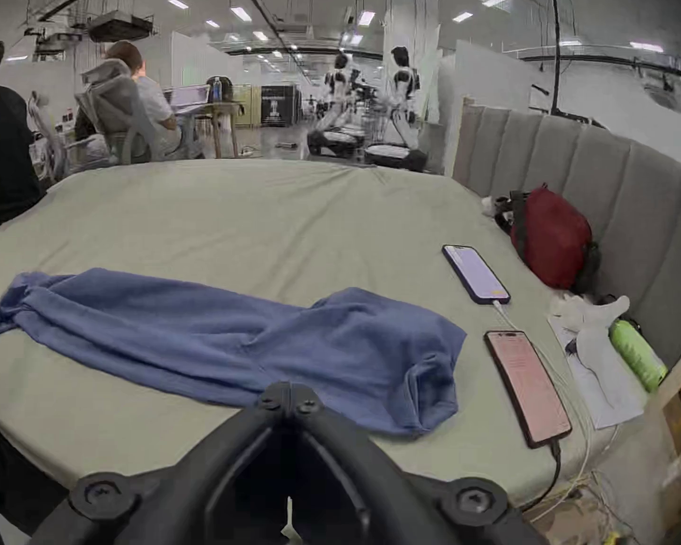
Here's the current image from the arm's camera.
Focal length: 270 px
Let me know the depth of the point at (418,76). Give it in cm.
Roughly 238.7 cm

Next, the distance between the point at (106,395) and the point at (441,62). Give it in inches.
Roughly 166.2 in

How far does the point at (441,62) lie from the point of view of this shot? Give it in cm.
Roughly 275.6 cm

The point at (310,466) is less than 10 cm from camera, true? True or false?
True

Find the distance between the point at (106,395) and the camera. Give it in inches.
Roughly 6.7 in

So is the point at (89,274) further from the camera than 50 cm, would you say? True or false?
False

